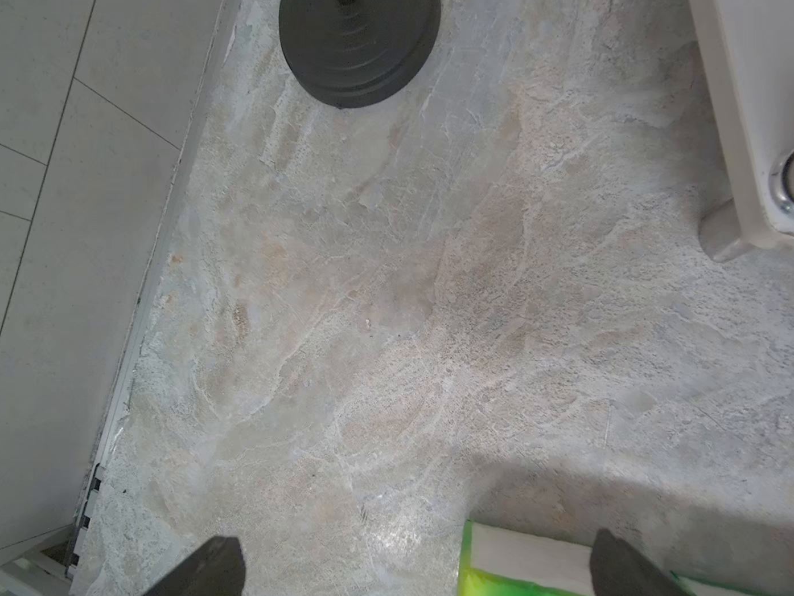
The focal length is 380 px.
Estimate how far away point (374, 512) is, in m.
0.24
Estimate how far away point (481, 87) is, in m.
0.24
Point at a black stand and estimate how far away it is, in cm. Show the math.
Location: (356, 31)
Edges: (280, 41), (433, 41)
Size in pixels = 433 - 280 = 153 px
Real size ~ 10.5 cm
Depth = focal length * real size / size in pixels = 380 * 10.5 / 153 = 26.1 cm
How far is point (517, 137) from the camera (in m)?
0.24
